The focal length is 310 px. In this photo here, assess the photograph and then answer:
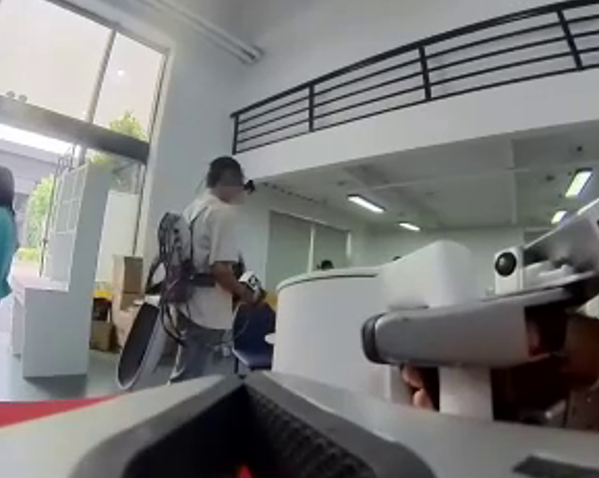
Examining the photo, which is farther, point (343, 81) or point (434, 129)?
point (343, 81)

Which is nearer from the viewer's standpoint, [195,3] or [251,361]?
[251,361]

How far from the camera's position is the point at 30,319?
1679 mm

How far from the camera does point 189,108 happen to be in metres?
3.798

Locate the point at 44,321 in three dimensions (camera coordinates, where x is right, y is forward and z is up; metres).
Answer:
(-1.818, 1.765, -0.645)

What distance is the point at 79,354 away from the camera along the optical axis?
197.1 centimetres

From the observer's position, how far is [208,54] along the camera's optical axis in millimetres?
4018

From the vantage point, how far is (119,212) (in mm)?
3260

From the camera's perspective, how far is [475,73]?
100.70 inches

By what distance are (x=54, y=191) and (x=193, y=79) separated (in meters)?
2.387

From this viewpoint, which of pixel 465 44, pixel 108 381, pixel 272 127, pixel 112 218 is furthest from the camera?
pixel 272 127

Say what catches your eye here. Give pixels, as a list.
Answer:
- kettle [324, 327]

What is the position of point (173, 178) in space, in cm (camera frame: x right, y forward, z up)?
(-155.5, 361.6, 75.5)

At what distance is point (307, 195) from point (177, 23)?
339.1 cm

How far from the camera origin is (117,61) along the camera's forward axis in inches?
123.18

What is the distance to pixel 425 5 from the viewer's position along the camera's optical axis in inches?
111.75

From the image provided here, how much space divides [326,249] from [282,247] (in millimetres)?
1417

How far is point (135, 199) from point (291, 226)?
2.849m
